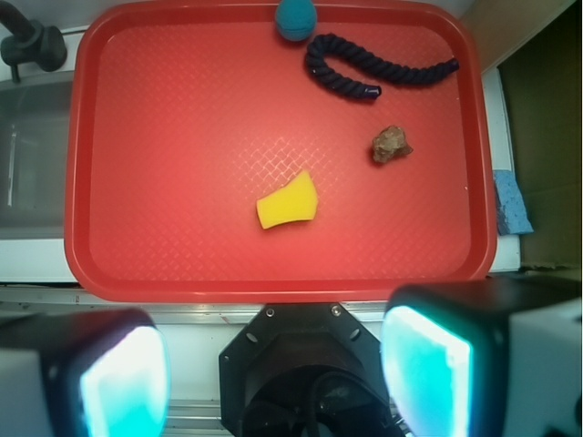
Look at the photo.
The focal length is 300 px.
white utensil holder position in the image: No white utensil holder in this image
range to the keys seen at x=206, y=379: No keys in view
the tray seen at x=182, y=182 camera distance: 11.6 inches
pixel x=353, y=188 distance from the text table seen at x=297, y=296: Can't see any text table
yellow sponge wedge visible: Yes
